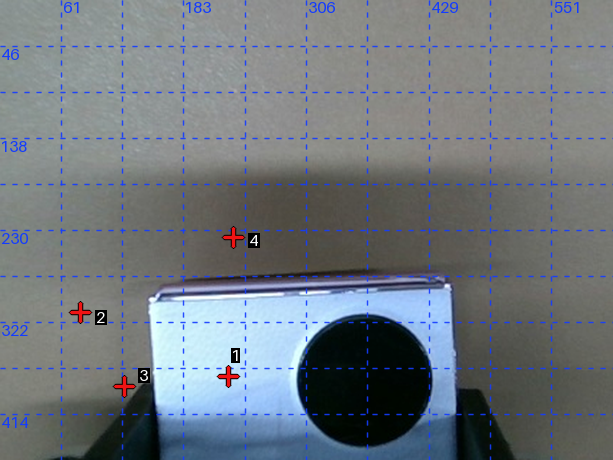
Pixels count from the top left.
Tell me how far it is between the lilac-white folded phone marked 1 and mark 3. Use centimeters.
4.0 centimeters
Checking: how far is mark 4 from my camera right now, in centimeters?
15.3 centimeters
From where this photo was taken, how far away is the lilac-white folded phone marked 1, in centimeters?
13.4 centimeters
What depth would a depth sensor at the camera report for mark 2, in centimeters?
15.4 centimeters
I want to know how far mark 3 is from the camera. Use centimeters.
15.8 centimeters
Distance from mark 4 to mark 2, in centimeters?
4.5 centimeters
